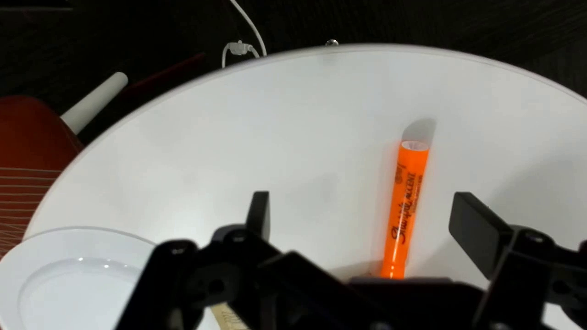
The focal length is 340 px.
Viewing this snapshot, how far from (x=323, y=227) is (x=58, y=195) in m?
0.18

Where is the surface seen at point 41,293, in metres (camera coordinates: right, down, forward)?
(-0.199, 0.099, 0.263)

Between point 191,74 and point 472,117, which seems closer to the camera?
point 472,117

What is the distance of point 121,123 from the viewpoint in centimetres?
21.1

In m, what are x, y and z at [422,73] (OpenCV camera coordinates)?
(0.076, -0.056, 0.204)

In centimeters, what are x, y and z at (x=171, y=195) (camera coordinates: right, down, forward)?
(-8.6, 2.1, 23.2)

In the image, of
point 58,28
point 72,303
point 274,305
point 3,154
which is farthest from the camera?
point 58,28

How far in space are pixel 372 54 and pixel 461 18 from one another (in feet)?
2.87

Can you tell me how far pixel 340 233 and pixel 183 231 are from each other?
116 millimetres

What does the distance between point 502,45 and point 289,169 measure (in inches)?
38.39

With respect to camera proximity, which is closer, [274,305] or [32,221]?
[274,305]

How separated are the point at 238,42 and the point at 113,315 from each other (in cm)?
82.6

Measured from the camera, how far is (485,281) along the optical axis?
27.7 cm

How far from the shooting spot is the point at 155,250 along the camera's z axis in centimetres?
10.8

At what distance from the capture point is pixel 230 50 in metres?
0.95

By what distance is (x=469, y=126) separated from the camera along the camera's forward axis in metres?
0.22

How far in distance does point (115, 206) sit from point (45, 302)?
0.11m

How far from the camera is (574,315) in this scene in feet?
0.37

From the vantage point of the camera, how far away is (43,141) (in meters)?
0.59

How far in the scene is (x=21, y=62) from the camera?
0.99 metres

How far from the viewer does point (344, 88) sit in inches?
8.10

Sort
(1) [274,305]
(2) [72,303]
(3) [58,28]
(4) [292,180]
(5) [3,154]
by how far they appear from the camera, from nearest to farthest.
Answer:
1. (1) [274,305]
2. (4) [292,180]
3. (2) [72,303]
4. (5) [3,154]
5. (3) [58,28]

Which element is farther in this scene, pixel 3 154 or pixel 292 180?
pixel 3 154
